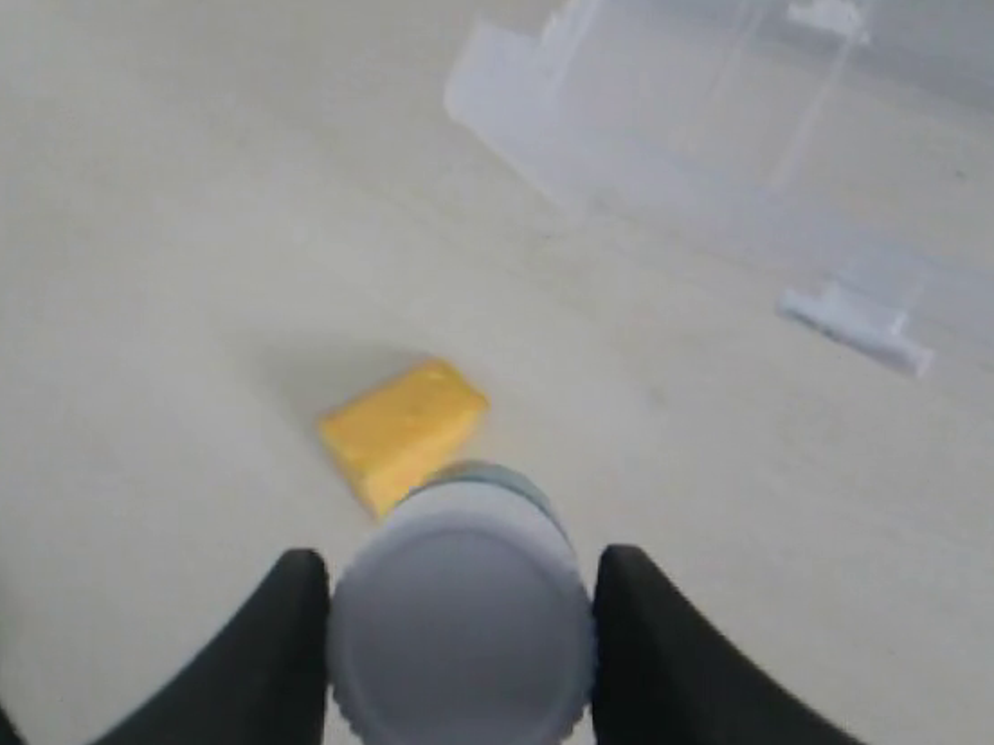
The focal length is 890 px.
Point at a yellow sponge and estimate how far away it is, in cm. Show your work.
Location: (388, 439)
Edges: (345, 473), (461, 377)
Size in pixels = sqrt((461 - 345)^2 + (473 - 377)^2) = 151 px
Real size: about 6.8 cm
Distance = focal length * real size / size in pixels = 890 * 6.8 / 151 = 40.1 cm
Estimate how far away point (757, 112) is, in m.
0.382
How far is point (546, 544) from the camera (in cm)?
11.2
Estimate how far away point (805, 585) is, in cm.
31.1
